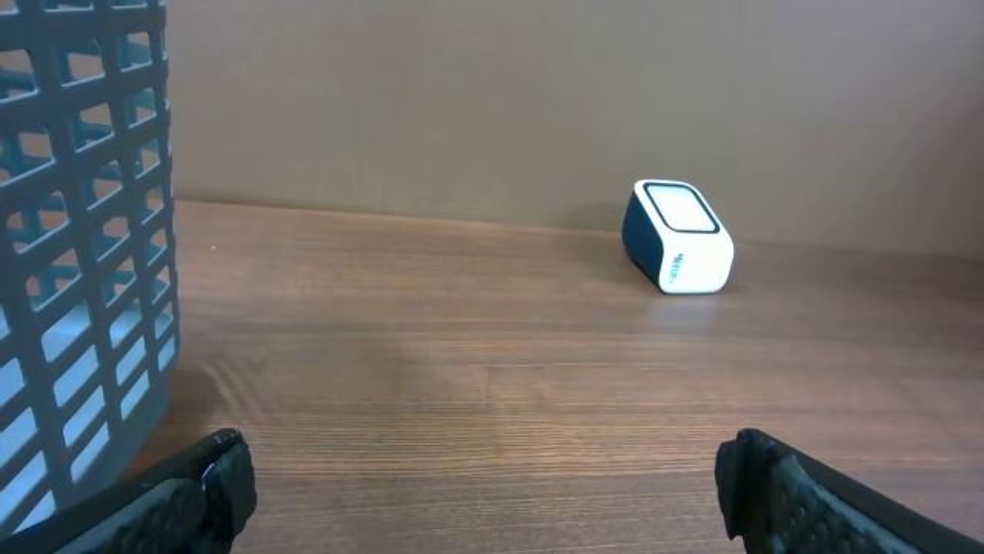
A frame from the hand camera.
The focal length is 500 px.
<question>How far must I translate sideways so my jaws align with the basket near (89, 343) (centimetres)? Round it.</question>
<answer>left by 17 centimetres</answer>
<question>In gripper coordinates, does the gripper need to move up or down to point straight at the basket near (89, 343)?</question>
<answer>down</answer>
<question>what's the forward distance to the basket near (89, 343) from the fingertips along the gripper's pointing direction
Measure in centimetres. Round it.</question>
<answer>10 centimetres</answer>
